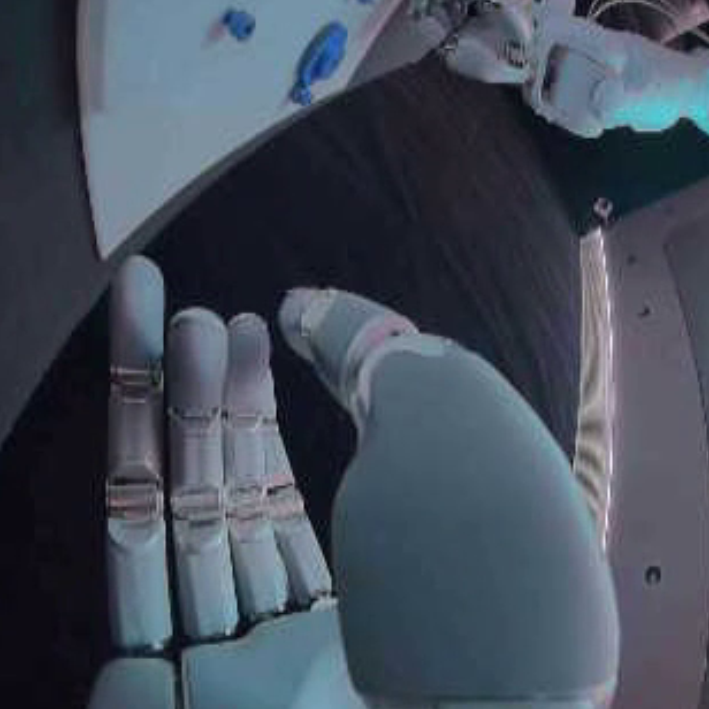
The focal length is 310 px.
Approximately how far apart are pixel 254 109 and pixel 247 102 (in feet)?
0.06

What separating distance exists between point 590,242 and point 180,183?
321.2cm

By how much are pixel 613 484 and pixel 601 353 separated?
841 mm

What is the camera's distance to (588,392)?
178.7cm

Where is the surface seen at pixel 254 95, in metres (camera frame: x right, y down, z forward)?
(-0.084, -0.187, 0.238)

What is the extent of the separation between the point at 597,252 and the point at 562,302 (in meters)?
1.03

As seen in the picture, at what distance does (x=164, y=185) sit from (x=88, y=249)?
2.83 inches

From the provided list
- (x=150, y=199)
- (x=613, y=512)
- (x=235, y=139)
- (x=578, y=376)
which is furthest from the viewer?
(x=578, y=376)

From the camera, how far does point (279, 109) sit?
30.1cm

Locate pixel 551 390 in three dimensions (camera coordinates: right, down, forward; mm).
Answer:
(1076, 117, 1501)

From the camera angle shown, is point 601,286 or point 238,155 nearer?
point 238,155

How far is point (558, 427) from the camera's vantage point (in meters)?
1.52

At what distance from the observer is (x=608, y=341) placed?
1823 millimetres

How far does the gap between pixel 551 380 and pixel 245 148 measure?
1713 millimetres

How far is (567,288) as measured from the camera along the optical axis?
1902mm

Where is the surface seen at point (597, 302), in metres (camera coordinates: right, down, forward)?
(1.920, -0.412, 2.054)

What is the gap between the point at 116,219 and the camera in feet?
0.58

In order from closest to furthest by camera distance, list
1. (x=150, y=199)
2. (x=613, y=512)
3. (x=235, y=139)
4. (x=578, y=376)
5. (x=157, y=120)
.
(x=157, y=120) < (x=150, y=199) < (x=235, y=139) < (x=613, y=512) < (x=578, y=376)

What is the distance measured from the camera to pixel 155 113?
14.8cm

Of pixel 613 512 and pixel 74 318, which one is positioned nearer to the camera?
pixel 74 318

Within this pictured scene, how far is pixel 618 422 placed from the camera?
4.885ft

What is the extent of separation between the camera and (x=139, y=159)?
0.534 ft
